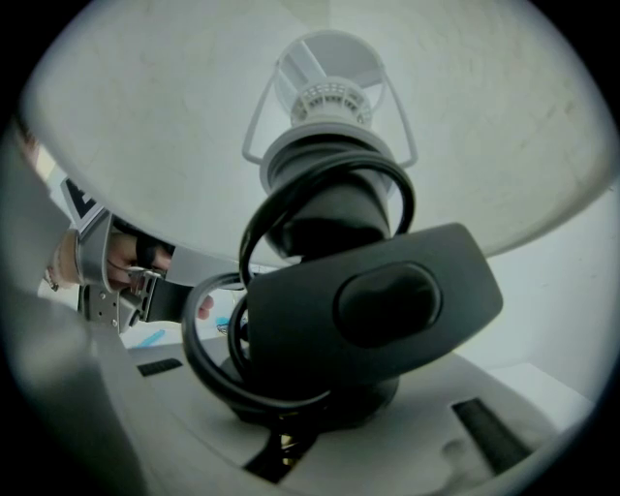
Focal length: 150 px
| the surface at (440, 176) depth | 393 millimetres |
